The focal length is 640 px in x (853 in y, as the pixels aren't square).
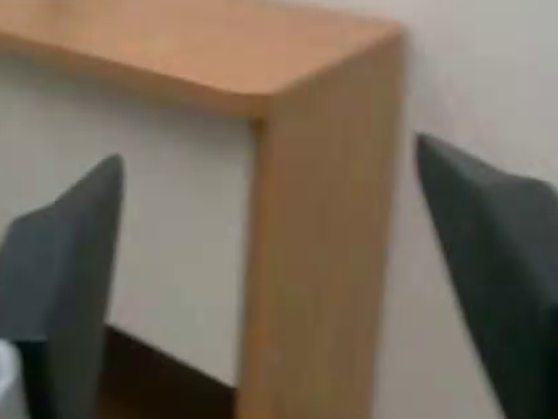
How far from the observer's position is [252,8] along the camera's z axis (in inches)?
26.67

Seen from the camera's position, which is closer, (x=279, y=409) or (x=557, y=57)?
(x=279, y=409)

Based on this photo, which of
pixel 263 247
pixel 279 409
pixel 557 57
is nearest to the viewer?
pixel 263 247

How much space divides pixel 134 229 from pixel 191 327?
2.70 inches

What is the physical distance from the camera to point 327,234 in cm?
54.5

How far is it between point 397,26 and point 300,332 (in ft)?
0.934

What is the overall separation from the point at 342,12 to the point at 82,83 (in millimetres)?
348

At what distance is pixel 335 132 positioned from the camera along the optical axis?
1.700 ft

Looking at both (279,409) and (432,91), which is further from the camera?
(432,91)

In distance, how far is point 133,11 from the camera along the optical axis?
1.949 ft

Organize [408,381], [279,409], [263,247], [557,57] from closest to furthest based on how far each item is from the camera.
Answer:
1. [263,247]
2. [279,409]
3. [557,57]
4. [408,381]

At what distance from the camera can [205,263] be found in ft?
1.479

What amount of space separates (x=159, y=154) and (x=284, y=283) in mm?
116

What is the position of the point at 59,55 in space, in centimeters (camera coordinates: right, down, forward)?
(-16.0, -8.3, 44.5)

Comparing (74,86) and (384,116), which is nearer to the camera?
(74,86)

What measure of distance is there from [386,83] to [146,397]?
41.8cm

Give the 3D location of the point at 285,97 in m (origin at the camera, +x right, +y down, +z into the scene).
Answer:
(0.003, -0.055, 0.418)

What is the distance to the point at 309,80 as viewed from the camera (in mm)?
453

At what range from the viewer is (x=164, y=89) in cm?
41.4

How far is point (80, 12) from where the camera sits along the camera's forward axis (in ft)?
1.862

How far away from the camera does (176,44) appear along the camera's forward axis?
1.615 ft

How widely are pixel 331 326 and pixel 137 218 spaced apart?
216mm

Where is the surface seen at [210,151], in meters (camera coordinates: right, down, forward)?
(-0.047, -0.029, 0.427)
